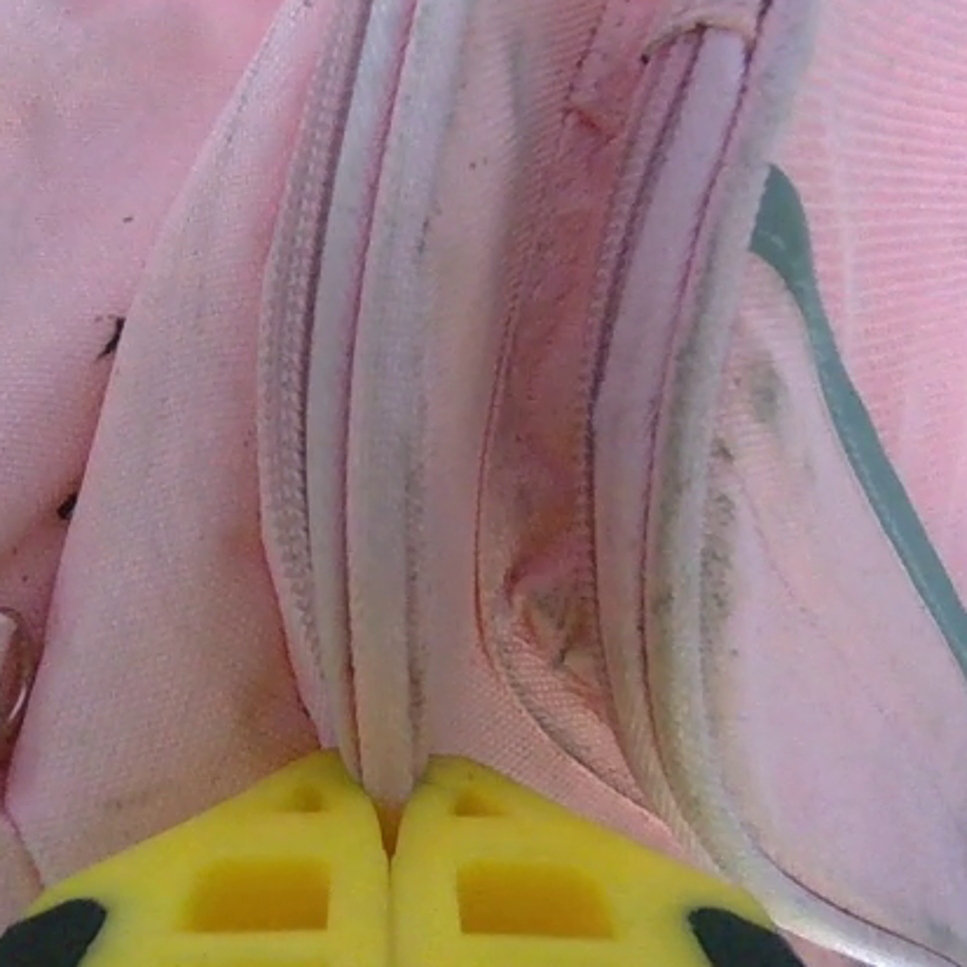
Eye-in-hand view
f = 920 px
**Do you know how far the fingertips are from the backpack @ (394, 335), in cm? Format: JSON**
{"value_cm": 4.3}

